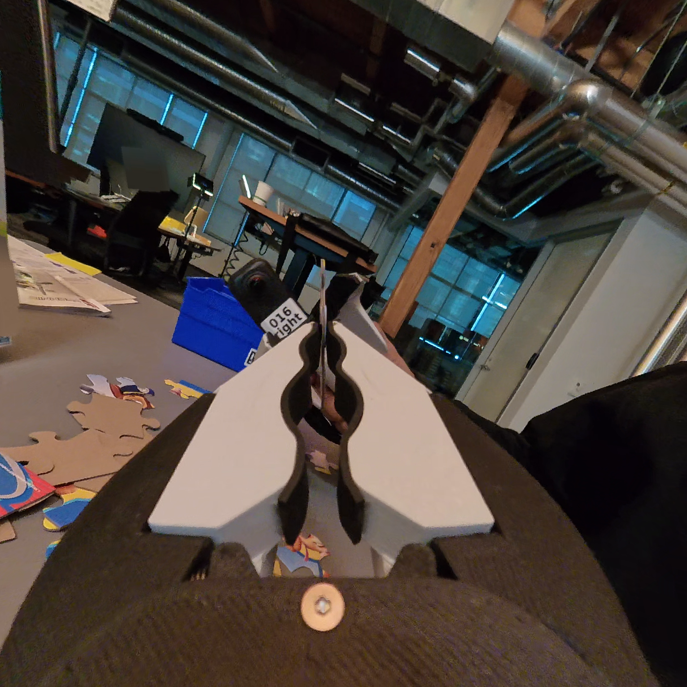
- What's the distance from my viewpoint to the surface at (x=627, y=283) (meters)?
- 2.952 meters
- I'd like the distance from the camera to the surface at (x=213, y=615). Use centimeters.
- 4.7 centimeters
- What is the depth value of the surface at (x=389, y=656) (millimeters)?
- 44 millimeters
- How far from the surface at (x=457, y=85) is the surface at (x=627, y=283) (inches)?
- 78.6 inches
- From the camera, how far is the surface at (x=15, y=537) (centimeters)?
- 16.6 centimeters
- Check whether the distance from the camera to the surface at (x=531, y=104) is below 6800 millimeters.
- Yes
